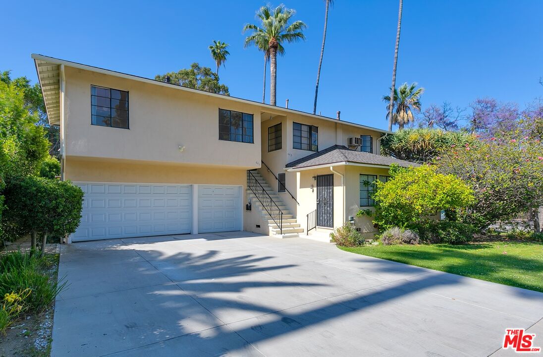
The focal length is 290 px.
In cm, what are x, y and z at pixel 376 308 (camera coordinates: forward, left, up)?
(457, -165, -204)

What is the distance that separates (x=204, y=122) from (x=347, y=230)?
687 cm

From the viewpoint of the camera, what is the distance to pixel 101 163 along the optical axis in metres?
10.9

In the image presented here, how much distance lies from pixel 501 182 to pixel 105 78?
15.0 metres

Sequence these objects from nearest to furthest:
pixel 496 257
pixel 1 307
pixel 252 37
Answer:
pixel 1 307 → pixel 496 257 → pixel 252 37

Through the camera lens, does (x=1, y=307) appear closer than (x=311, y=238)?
Yes

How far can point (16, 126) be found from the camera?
7.93 meters

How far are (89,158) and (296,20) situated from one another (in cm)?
1857

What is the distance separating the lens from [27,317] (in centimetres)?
407

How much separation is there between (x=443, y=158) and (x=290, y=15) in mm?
15942

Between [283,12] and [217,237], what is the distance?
18.5 meters

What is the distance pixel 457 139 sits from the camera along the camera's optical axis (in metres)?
16.7

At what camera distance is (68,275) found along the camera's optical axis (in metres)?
6.17

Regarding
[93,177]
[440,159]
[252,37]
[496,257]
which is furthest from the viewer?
[252,37]

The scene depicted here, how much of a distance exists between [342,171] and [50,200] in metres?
9.33

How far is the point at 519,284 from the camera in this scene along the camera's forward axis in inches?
225

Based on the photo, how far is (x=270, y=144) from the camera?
15422mm

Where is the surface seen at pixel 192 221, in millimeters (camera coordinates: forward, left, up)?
(12812, 3491, -1915)

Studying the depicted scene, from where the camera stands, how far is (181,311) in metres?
4.36

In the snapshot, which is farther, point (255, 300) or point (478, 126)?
point (478, 126)

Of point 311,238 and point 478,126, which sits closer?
point 311,238

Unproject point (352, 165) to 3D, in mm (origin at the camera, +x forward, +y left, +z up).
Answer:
(11562, -3229, 504)

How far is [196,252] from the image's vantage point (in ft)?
28.6
